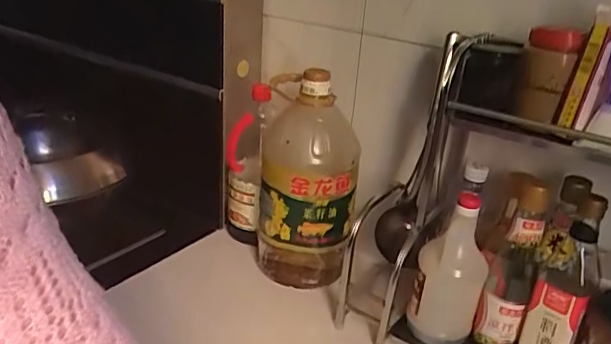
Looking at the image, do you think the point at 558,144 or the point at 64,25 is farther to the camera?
the point at 64,25

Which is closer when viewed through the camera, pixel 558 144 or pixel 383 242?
pixel 558 144

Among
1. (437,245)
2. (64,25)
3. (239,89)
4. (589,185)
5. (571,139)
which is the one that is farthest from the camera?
(239,89)

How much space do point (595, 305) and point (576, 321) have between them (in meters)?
0.034

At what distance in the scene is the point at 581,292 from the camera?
603 mm

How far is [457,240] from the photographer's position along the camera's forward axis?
68.9 centimetres

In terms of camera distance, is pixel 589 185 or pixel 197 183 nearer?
pixel 589 185

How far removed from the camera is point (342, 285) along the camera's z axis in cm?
76.5

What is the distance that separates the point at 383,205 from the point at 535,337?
0.948ft

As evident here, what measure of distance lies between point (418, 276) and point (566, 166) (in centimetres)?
22.9

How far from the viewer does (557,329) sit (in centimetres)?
62.5

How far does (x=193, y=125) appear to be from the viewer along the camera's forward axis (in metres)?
0.947

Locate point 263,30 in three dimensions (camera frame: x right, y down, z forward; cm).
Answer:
(-7.4, -25.3, 93.4)

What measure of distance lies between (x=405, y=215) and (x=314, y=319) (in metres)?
0.224

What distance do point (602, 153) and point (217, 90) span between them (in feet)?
1.874

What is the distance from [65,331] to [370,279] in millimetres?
709

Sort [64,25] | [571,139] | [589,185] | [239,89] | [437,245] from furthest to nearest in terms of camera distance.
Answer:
[239,89] > [64,25] > [437,245] > [589,185] > [571,139]

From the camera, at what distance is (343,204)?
793 millimetres

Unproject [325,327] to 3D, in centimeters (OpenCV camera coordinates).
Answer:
(3.0, 23.8, 80.0)

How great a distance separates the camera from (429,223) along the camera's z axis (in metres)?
0.752

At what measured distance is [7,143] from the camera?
0.217 meters

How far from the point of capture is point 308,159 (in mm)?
758

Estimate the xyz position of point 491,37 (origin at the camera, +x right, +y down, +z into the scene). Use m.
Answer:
(0.228, -0.166, 0.642)
